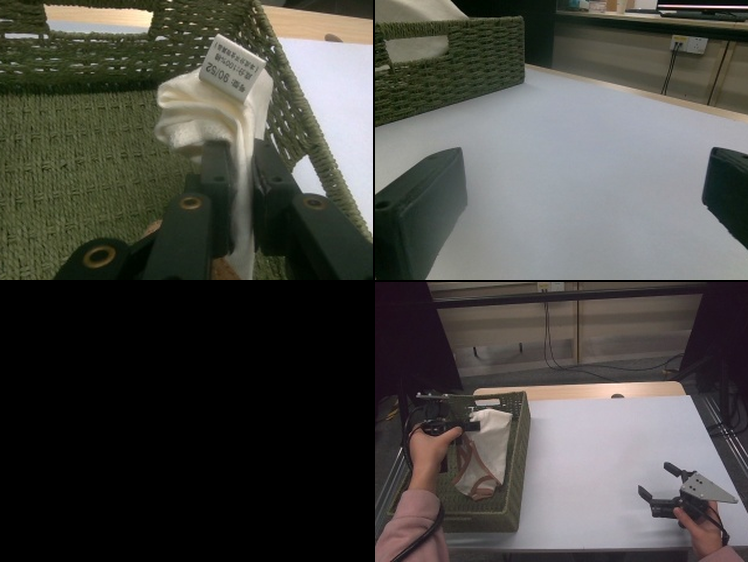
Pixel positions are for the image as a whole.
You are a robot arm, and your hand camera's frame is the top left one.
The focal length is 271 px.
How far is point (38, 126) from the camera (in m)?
0.235
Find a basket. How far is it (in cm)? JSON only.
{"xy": [39, 182], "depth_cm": 21.6}
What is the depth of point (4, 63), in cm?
21.5
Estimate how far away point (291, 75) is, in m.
0.204
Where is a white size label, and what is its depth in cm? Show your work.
Location: (231, 67)
Endpoints: (219, 88), (243, 47)
Span in the image = √((243 − 219)² + (88 − 47)²) = 48 px
Real span ≈ 1.8 cm
Distance from the camera = focal length × real span / span in the image = 271 × 1.8 / 48 = 10.2 cm
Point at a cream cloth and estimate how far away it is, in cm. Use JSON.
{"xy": [206, 112], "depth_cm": 10.9}
